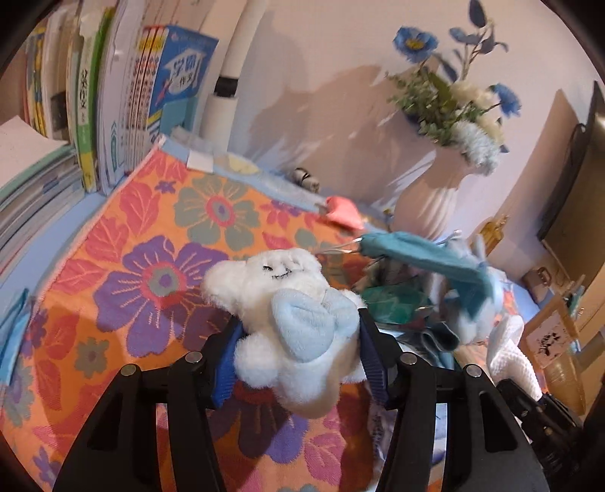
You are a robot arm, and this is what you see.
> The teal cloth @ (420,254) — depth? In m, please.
0.148 meters
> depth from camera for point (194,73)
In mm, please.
247 millimeters
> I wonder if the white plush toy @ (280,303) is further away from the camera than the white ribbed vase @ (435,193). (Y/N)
N
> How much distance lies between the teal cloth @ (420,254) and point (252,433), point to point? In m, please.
0.159 meters
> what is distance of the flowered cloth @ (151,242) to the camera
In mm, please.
173 millimeters
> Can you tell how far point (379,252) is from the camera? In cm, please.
17.3 centimeters
